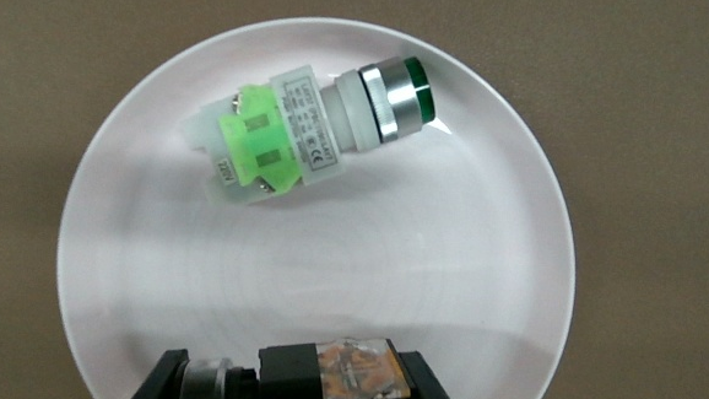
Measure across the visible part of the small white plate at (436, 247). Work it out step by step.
Real size ≈ 17.6 cm
Edge pixels: (67, 202), (569, 230)
Size in the image = √((569 - 67)² + (230 - 202)²) = 503 px
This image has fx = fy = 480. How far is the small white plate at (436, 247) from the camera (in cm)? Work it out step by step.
Distance from the camera = focal length × real size / size in the image = 480 × 17.6 / 503 = 16.8 cm
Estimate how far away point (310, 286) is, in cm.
18.6
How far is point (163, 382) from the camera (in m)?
0.132
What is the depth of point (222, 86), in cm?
17.1
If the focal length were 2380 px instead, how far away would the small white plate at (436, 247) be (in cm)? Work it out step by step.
Distance from the camera = focal length × real size / size in the image = 2380 × 17.6 / 503 = 83.3 cm
